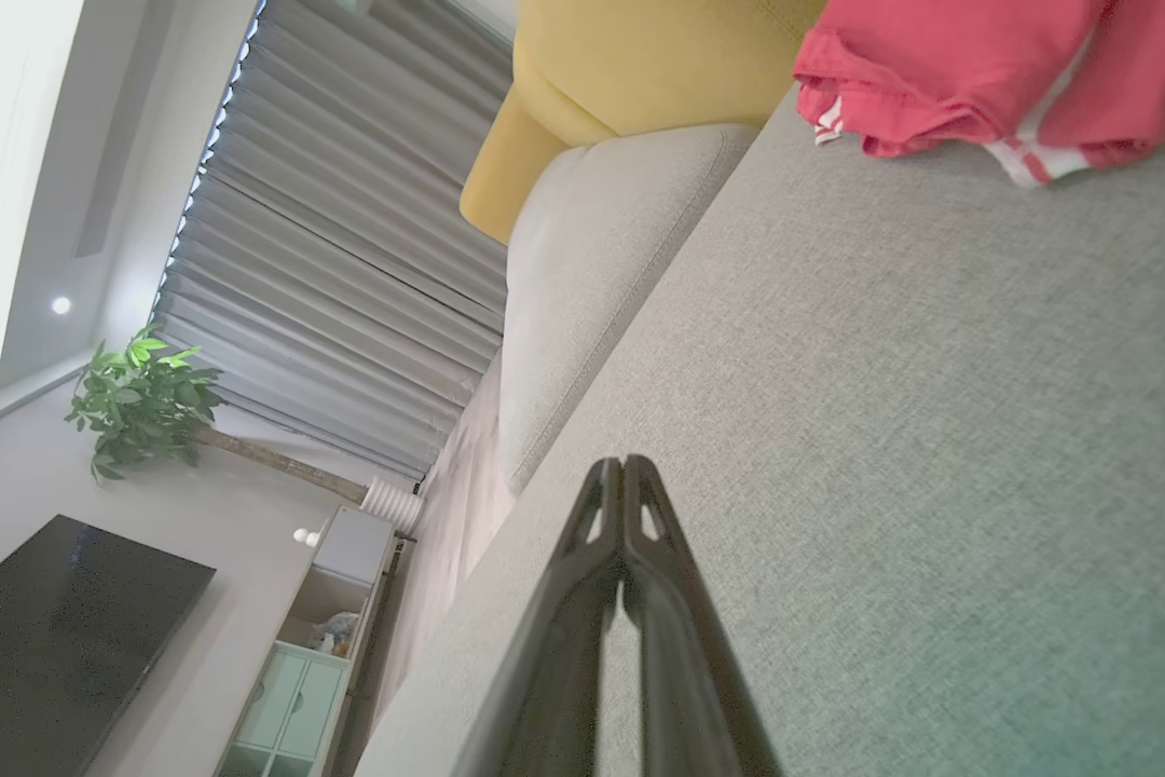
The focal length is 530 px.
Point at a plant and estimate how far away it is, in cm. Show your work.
Position in the image: (140, 399)
Edges: (109, 480), (171, 353)
Size in pixels = sqrt((171 - 109)^2 + (480 - 353)^2) = 141 px
True size: about 74.5 cm
Depth = focal length * true size / size in pixels = 530 * 74.5 / 141 = 280.0 cm
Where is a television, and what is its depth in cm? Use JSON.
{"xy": [44, 638], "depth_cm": 188.9}
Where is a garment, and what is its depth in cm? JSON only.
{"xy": [961, 71], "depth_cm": 15.1}
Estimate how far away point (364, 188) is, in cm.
321.9
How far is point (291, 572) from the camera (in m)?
2.859
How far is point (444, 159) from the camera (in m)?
3.227
